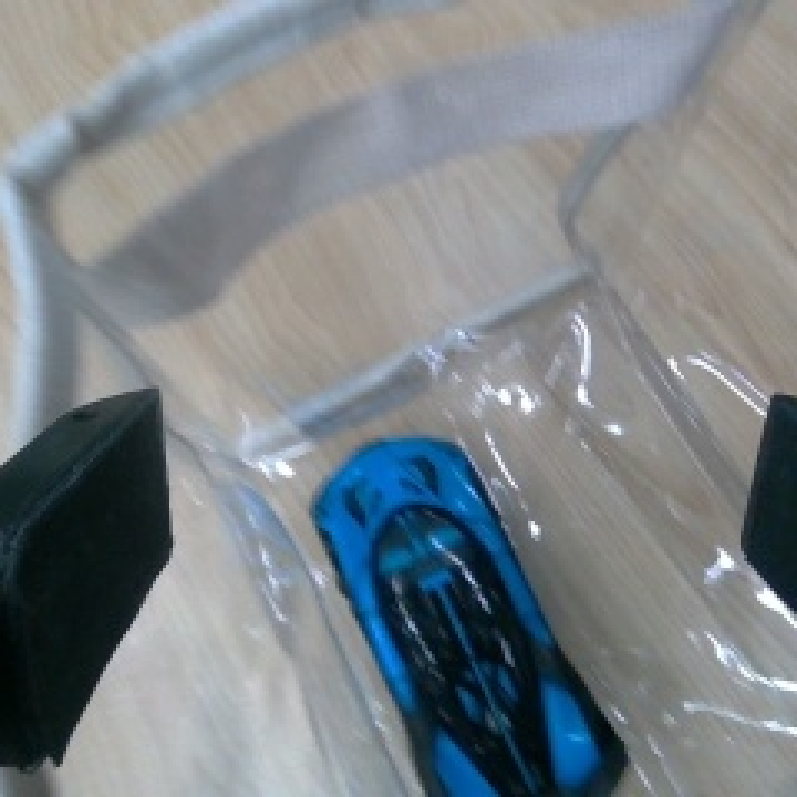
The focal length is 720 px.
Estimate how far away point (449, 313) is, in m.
0.334
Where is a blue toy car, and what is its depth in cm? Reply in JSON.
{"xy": [506, 722], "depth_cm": 24.5}
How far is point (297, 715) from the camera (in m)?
0.276
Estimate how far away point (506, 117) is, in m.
0.193
